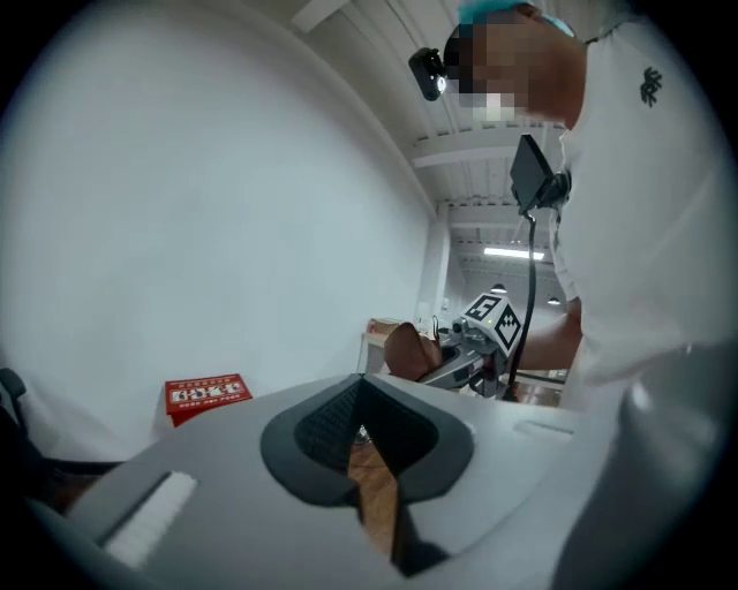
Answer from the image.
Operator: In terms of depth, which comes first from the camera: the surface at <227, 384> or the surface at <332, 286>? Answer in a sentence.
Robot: That would be the surface at <227, 384>.
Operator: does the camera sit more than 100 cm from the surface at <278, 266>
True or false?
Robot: false
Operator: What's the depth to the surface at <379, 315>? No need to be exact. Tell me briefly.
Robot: Close to 154 cm.
